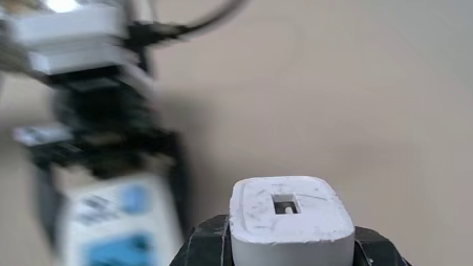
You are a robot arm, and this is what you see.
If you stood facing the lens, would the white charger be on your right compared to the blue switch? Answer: No
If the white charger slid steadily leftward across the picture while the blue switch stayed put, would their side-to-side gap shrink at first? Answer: Yes
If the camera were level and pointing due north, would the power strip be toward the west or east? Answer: West
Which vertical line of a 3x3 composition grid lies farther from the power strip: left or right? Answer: Right
